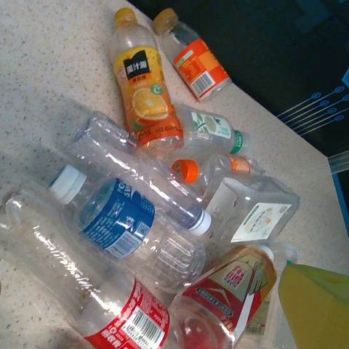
how far is the orange-labelled bottle located at [196, 62] in front of gripper along the direction its pointing 401 millimetres
Tell me whether the jaws would still fall short of the orange juice bottle located at [145, 91] once pushed 500 millimetres along their axis. no
How far is the orange juice bottle located at [145, 91] laterally from where the fingertips are? 7 millimetres right
Is the blue-labelled bottle located at [118, 218] within a radius of 87 millimetres around the gripper fingertips? no
lateral offset of the orange-labelled bottle located at [196, 62] from the gripper fingers? 87 millimetres right
